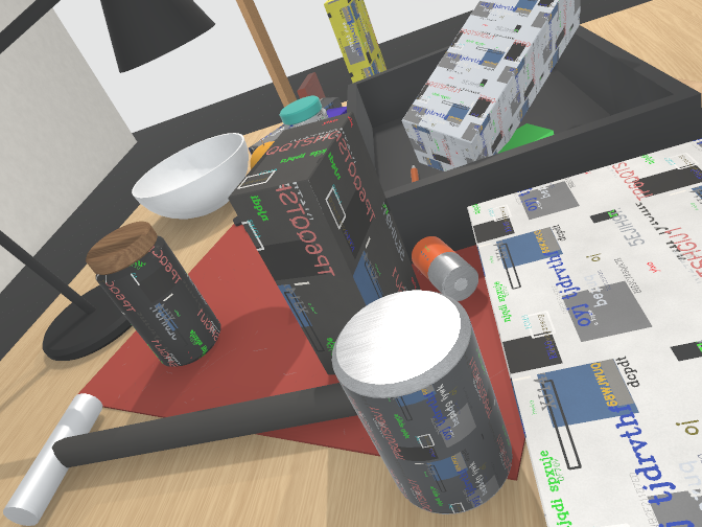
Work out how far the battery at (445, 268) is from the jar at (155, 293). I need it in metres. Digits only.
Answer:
0.250
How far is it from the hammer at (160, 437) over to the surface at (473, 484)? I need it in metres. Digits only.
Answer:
0.248
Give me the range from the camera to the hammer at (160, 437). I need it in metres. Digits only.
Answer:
0.412
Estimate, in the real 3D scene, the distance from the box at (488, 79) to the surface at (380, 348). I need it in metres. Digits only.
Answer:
0.321
